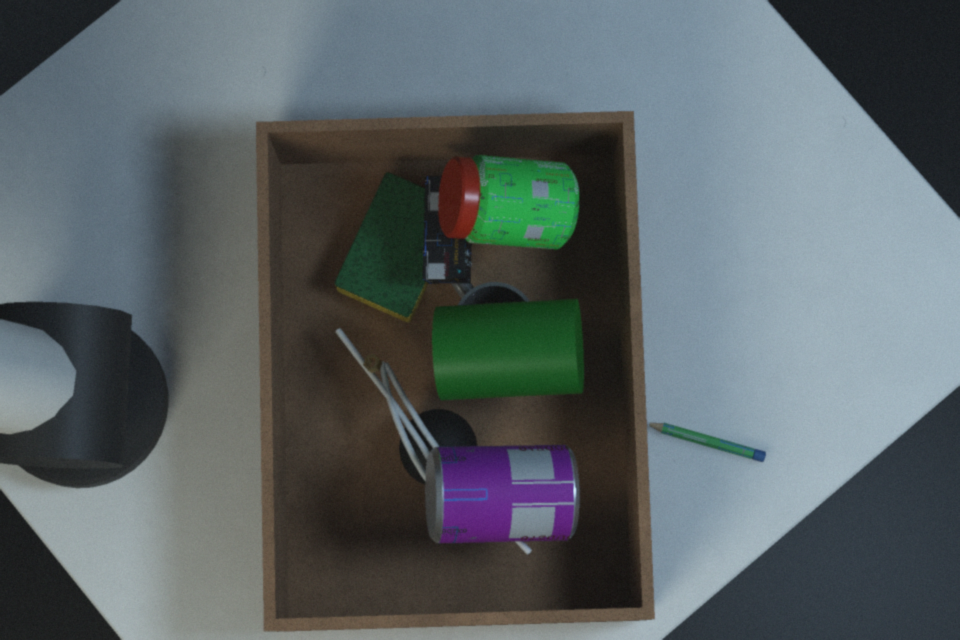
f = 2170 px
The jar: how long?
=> 0.11 meters.
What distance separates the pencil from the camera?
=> 1.79 meters.
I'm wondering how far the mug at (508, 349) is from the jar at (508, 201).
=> 0.12 meters.
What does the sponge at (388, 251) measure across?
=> 0.06 meters.
